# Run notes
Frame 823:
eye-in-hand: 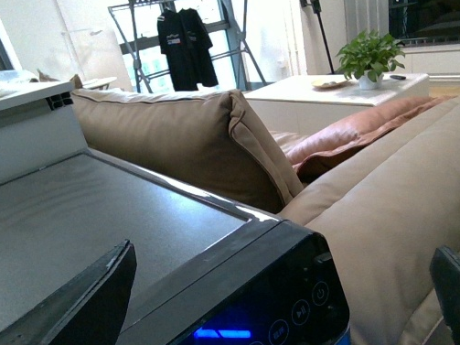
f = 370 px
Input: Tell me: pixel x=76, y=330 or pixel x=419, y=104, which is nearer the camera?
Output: pixel x=76, y=330
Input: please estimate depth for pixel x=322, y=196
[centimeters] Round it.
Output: 60
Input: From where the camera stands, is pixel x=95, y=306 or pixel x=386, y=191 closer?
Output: pixel x=95, y=306
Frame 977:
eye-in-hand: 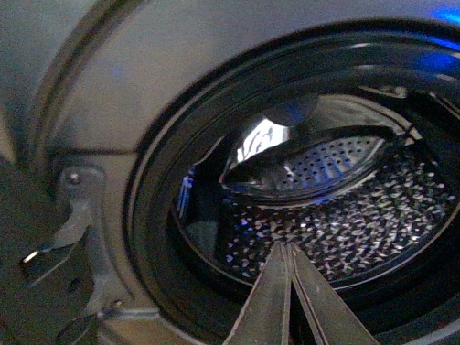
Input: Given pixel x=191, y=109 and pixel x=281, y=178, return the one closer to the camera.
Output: pixel x=191, y=109
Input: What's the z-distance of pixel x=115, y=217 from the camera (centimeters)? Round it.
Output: 29
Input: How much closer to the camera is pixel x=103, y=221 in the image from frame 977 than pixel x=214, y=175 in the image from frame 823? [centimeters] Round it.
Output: 42
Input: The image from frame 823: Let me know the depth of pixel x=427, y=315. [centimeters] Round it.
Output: 42
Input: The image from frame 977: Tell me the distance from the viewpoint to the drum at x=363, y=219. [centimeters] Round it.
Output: 71
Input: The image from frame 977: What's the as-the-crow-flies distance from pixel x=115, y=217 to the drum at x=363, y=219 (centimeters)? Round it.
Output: 55
